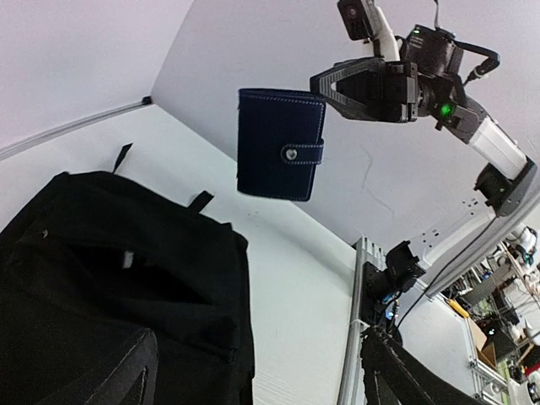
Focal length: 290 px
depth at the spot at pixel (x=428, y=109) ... 31.5 centimetres
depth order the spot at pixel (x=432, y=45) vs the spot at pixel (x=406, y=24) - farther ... The spot at pixel (x=406, y=24)
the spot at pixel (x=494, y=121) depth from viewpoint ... 31.9 centimetres
